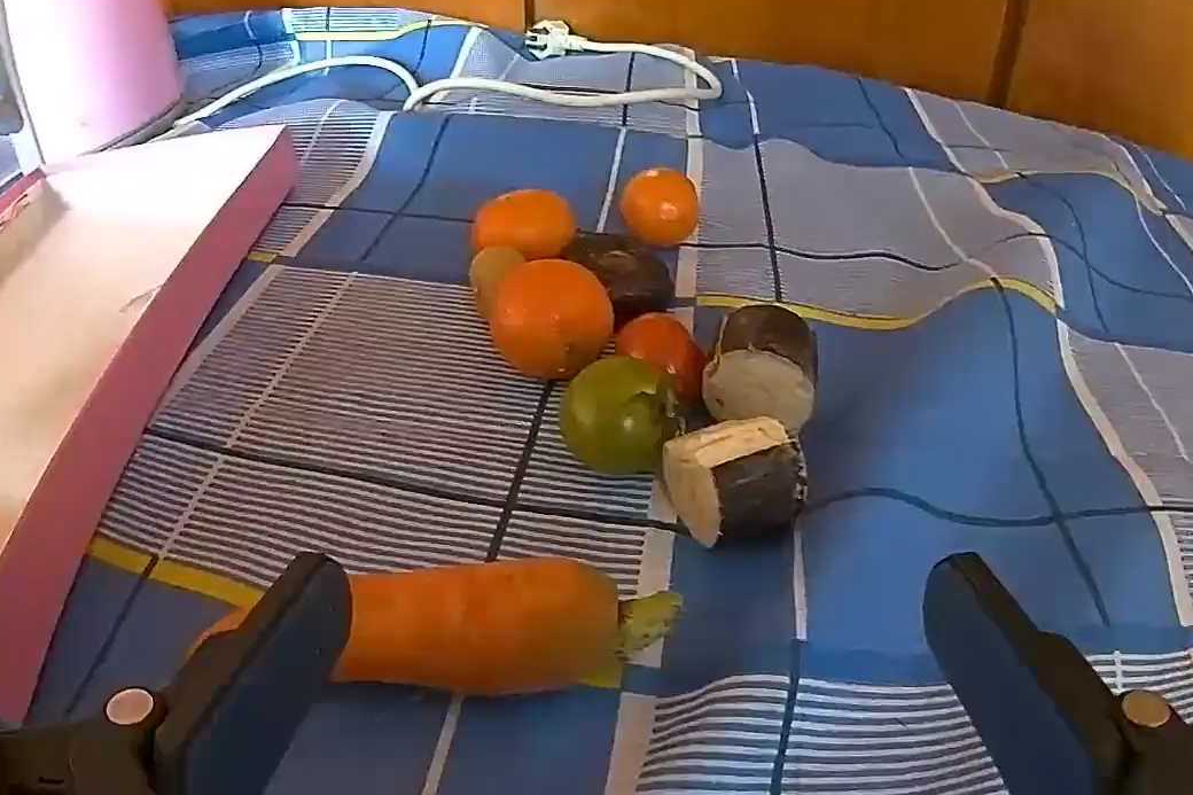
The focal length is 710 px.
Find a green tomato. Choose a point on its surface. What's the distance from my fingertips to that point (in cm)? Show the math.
Where the fingertips would meet: pixel (642, 539), depth ≈ 12.9 cm
Green tomato: pixel (616, 404), depth ≈ 19.2 cm
Forward = object depth − fingertip depth = 19.2 − 12.9 = 6.3 cm
Right of the fingertips ≈ -0.6 cm
Down from the fingertips ≈ -2.0 cm
Total distance = √(forward² + right² + down²) = √(6.3² + (-0.6)² + (-2.0)²) = 6.6 cm
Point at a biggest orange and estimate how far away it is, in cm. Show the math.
Location: (552, 310)
Edges: (489, 318), (613, 318)
Size in pixels = 613 − 489 = 124 px
Real size ≈ 4.0 cm
Distance = focal length × real size / size in pixels = 710 × 4.0 / 124 = 22.9 cm
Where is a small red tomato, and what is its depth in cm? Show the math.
Location: (661, 341)
Edges: (630, 321), (701, 377)
Size in pixels = √((701 − 630)² + (377 − 321)²) = 90 px
Real size ≈ 2.9 cm
Distance = focal length × real size / size in pixels = 710 × 2.9 / 90 = 22.9 cm
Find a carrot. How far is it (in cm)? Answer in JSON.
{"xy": [533, 621], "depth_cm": 13.4}
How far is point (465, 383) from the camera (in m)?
0.23
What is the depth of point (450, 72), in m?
0.47
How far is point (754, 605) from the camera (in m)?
0.17
